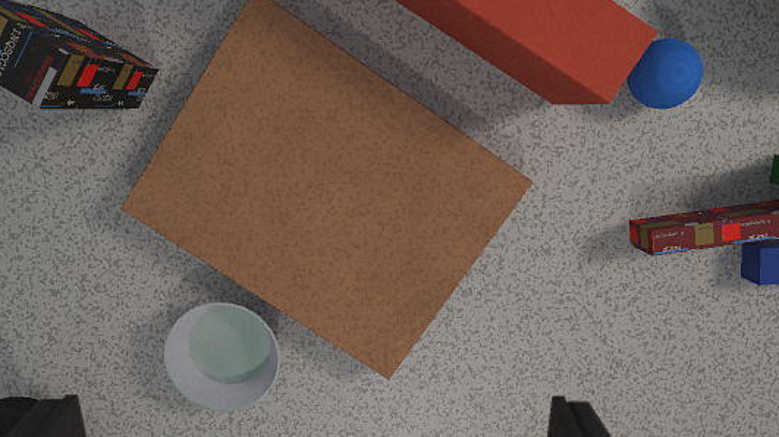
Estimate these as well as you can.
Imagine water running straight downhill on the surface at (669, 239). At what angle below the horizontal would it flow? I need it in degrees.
0°

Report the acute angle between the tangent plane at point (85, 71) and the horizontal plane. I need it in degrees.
90°

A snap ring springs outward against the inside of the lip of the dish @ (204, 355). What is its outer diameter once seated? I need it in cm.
7 cm

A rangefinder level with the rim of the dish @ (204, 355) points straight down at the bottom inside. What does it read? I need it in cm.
2 cm

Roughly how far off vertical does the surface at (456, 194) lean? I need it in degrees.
90°

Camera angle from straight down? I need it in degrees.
10°

